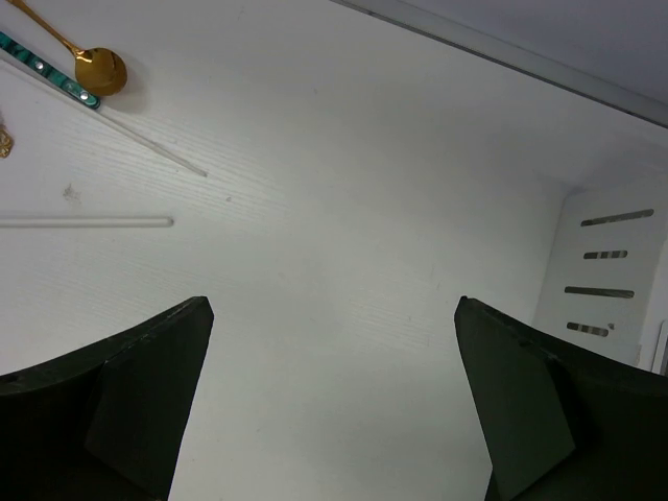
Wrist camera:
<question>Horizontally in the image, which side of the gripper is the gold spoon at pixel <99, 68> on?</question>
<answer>Left.</answer>
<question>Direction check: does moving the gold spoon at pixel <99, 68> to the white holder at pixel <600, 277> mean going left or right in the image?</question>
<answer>Right.</answer>
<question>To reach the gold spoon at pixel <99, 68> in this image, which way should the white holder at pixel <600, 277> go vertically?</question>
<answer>Up.</answer>
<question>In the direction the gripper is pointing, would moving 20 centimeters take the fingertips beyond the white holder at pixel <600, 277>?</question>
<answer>Yes.</answer>
